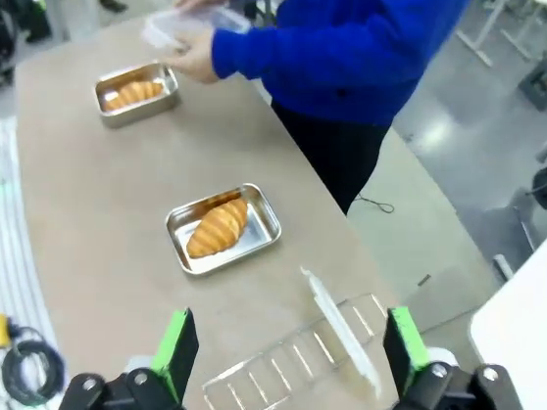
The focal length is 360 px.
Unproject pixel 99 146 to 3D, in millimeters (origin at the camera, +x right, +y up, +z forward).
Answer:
(-380, 129, 708)

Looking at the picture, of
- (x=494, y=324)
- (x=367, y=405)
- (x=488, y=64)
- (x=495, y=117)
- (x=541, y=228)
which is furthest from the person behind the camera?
(x=488, y=64)

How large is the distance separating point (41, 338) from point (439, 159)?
208.3 centimetres

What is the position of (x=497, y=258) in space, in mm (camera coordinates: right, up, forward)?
(1202, -287, 1633)

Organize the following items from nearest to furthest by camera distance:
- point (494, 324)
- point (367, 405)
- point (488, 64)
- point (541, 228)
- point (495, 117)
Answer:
point (367, 405)
point (494, 324)
point (541, 228)
point (495, 117)
point (488, 64)

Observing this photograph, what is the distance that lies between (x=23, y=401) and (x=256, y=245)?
0.608m

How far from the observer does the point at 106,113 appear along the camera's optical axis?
0.689 meters

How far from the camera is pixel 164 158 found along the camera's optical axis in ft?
2.340

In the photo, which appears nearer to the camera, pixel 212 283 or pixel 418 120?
pixel 212 283

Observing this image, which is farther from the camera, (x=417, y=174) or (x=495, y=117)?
(x=495, y=117)

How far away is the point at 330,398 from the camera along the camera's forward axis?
0.535 meters

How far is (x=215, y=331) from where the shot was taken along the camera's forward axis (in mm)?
569

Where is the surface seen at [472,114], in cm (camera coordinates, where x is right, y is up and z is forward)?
(141.7, 64.0, 219.9)

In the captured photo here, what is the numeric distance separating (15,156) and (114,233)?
20.33 inches

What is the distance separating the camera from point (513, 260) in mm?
1687

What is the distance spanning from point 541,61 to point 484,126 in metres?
1.044

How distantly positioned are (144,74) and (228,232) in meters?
0.460

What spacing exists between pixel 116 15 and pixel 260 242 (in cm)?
252.4

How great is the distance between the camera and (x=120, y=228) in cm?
63.1

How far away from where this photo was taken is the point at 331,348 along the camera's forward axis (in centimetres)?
57.7

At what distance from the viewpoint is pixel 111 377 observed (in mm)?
506

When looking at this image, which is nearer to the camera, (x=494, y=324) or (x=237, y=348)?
(x=237, y=348)

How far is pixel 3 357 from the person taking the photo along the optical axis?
0.573 metres
